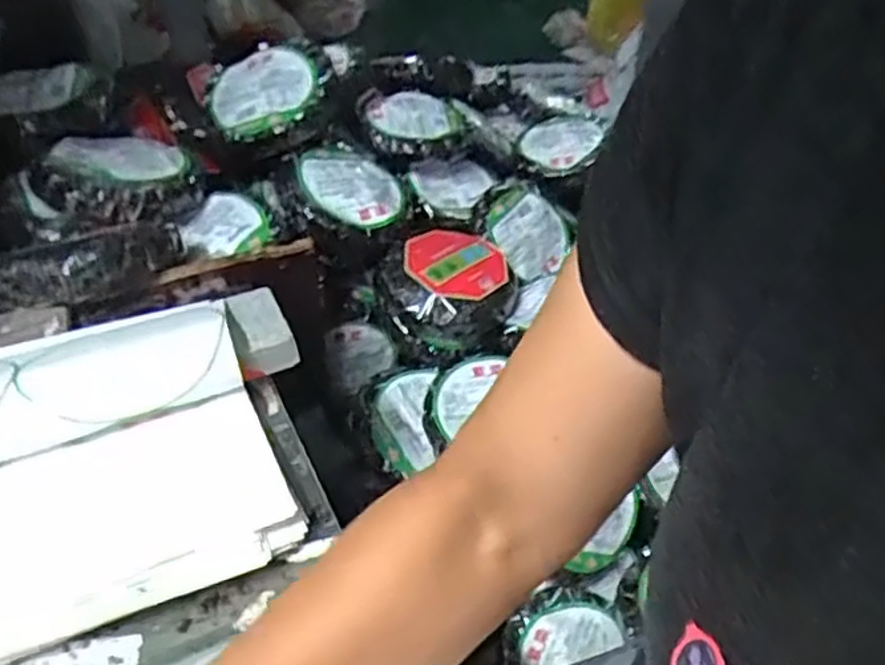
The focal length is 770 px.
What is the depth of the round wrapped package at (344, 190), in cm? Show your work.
Edge pixels: (294, 170), (405, 207)
True size ≈ 16.4 cm
Apparent size = √((405 − 294)² + (207 − 170)²) = 117 px
Depth = focal length × true size / apparent size = 770 × 16.4 / 117 = 107.9 cm
